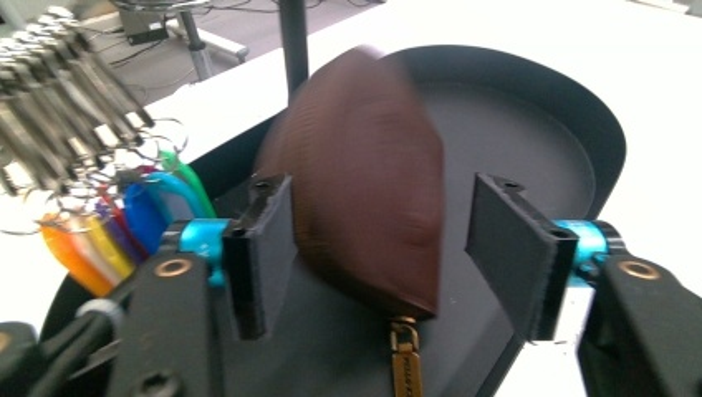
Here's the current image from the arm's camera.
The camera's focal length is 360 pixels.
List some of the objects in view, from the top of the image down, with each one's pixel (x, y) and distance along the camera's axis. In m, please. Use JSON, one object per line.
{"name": "black tray", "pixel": [527, 123], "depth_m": 0.239}
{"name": "colorful key tag", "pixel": [174, 199], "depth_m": 0.131}
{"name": "colorful key tag", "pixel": [144, 219], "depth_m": 0.127}

